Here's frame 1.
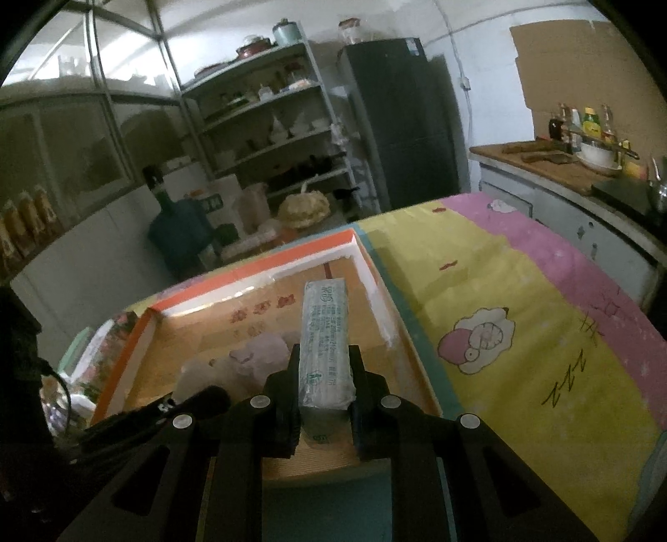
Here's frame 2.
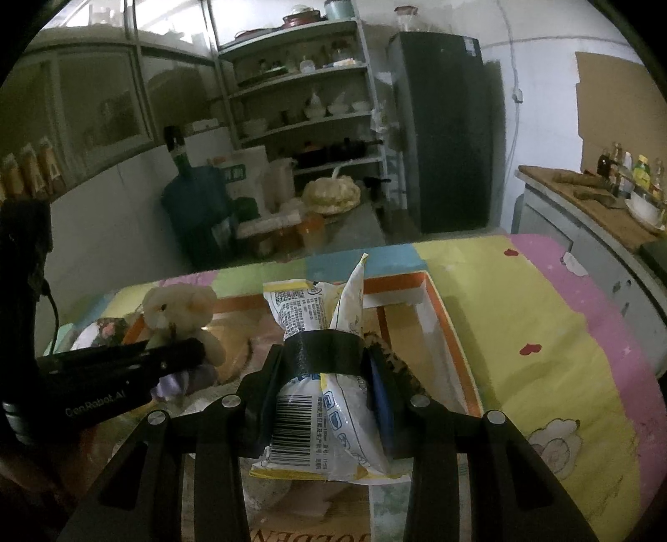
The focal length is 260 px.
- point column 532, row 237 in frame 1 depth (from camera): 21 centimeters.
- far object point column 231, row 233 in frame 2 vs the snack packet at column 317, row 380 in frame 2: Point column 231, row 233 in frame 2.
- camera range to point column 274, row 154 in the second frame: 178 centimeters.
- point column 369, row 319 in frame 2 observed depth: 21 centimeters.
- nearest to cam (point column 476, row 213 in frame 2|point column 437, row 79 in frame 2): Point column 437, row 79 in frame 2.
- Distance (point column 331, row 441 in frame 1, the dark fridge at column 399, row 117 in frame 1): 185 centimeters.
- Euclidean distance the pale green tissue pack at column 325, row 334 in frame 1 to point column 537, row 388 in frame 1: 13 centimeters.
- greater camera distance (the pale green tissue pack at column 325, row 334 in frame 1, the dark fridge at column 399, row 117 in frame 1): The dark fridge.
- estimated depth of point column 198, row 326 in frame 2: 17 centimeters.
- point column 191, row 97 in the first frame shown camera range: 143 centimeters.
